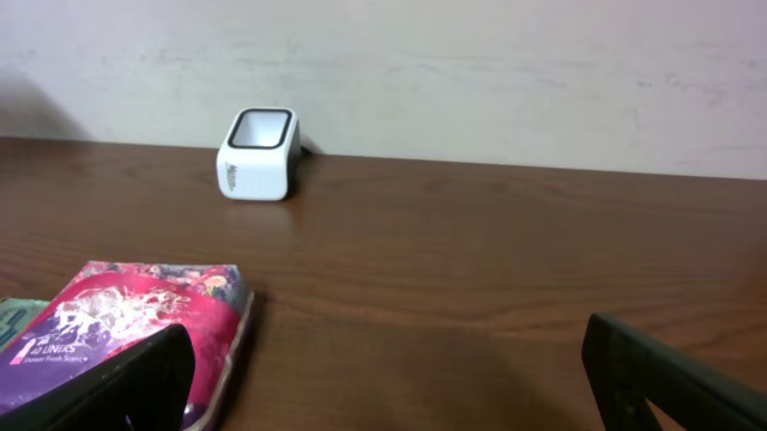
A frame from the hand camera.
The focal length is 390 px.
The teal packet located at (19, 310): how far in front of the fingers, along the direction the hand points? approximately 0.152 m
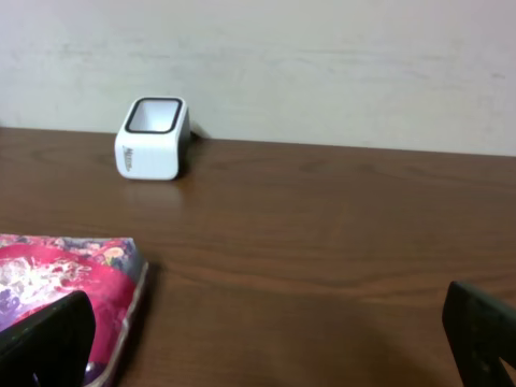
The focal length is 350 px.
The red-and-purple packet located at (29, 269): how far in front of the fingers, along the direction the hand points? approximately 0.135 m
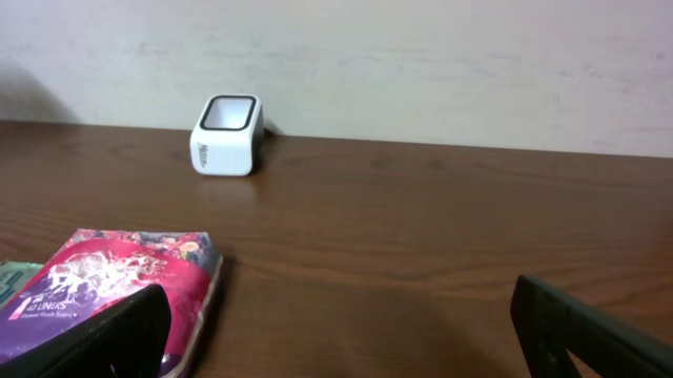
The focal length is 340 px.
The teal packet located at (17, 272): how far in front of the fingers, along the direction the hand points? approximately 0.152 m
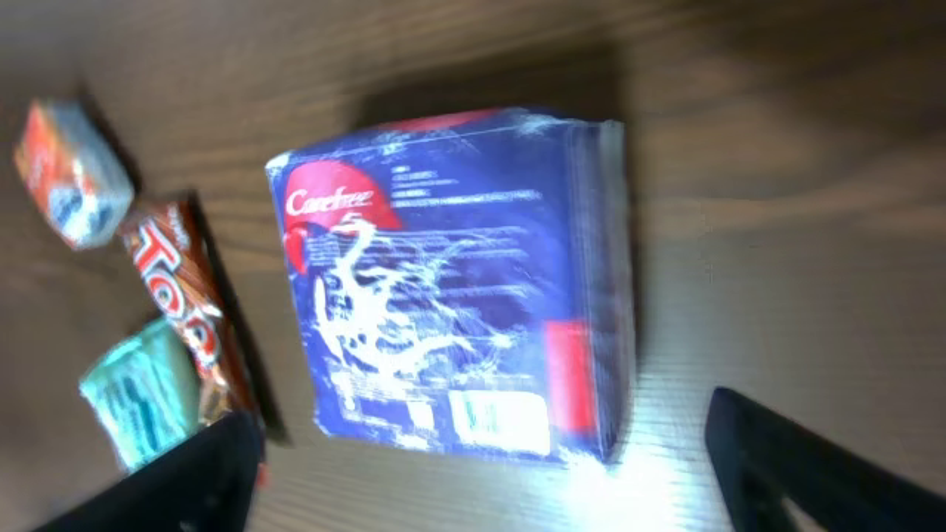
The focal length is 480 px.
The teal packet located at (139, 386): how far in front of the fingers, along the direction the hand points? approximately 0.162 m
